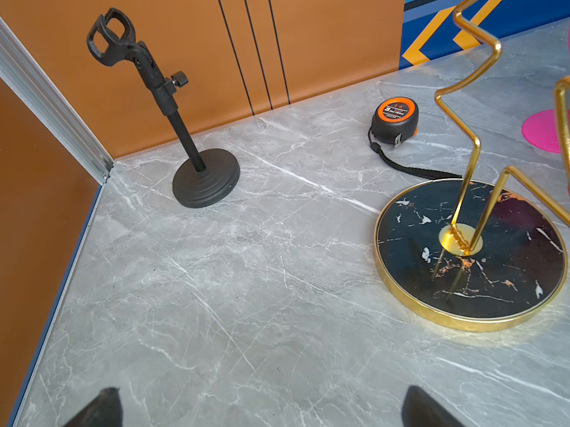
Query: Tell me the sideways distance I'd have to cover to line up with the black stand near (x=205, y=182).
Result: Roughly 8.9 cm left.
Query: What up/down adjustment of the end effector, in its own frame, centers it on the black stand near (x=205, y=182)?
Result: Go 3.6 cm down.
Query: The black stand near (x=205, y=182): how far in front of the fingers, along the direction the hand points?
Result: Roughly 35.7 cm ahead of the tips.
